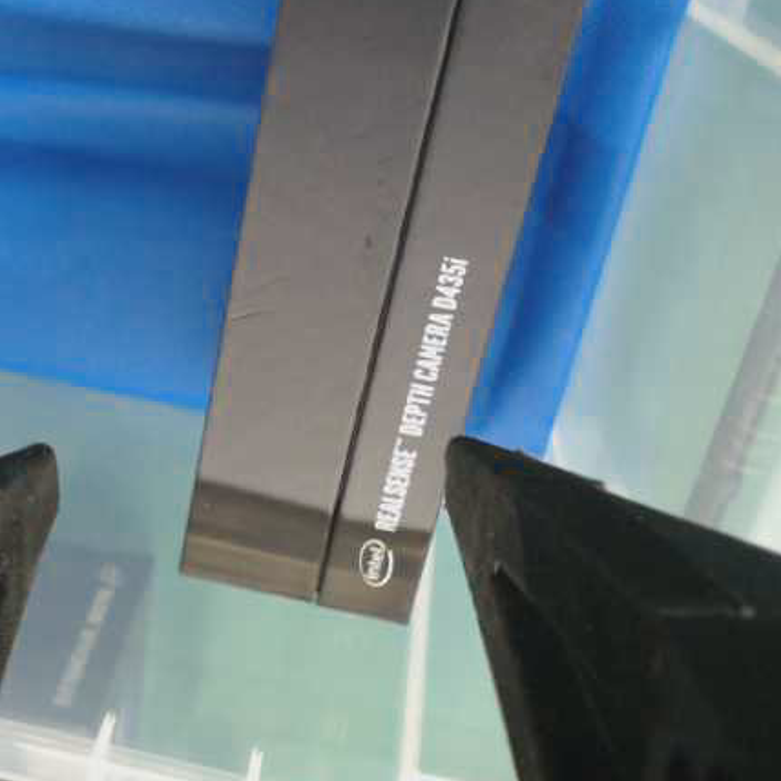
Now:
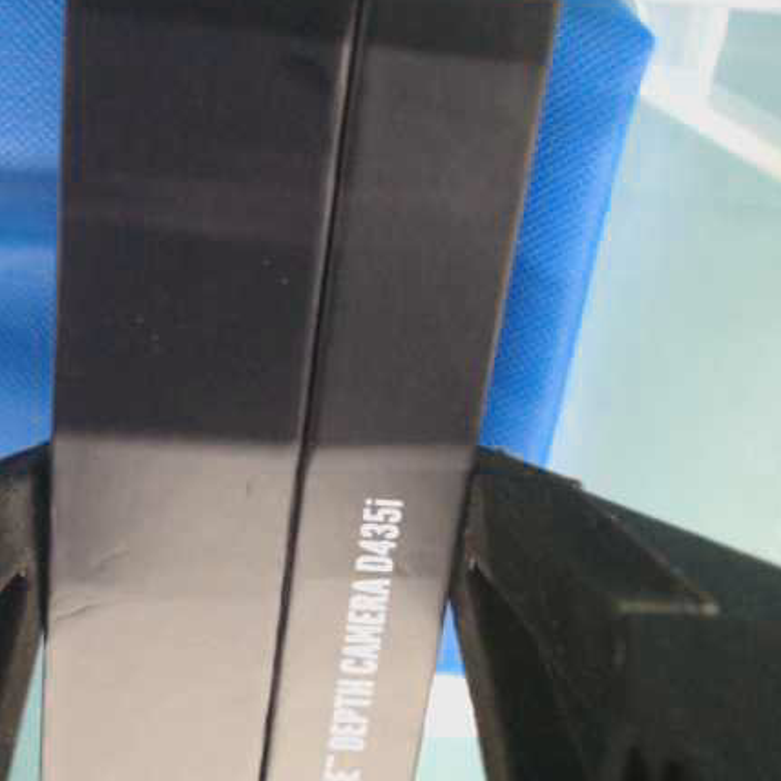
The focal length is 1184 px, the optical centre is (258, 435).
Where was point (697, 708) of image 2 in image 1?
on the gripper
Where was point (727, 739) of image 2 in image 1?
on the gripper
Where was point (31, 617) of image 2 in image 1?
moved
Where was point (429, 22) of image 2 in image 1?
out of view
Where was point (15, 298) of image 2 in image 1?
[219, 138]
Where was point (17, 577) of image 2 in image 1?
on the gripper
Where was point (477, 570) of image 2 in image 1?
on the gripper
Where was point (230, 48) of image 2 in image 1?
out of view
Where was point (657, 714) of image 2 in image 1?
on the gripper
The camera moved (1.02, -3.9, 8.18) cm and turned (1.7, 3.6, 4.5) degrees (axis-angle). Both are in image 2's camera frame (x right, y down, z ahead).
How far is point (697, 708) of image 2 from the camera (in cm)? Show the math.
Match in image 1: it moves with the camera, so can't triangulate
Depth: about 8.5 cm
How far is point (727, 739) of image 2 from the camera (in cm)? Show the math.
Match in image 1: it moves with the camera, so can't triangulate
Depth: about 8.2 cm
